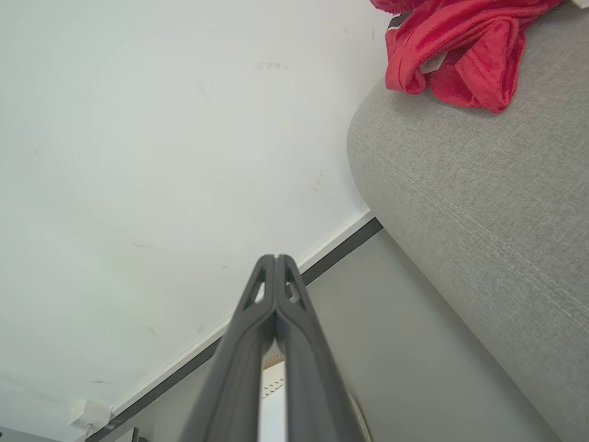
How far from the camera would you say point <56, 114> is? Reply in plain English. That's 46.7 centimeters.
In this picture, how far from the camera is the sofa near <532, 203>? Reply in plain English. Maybe 18.6 centimeters.
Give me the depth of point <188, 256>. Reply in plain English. It's 65.5 centimeters away.
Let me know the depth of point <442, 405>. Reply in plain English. That's 43.2 centimeters.
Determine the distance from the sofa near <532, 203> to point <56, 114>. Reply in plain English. Best guess: 62.5 centimeters.
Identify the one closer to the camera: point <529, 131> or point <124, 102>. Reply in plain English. Going with point <529, 131>.
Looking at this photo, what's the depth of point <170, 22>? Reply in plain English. Approximately 44.7 centimeters.
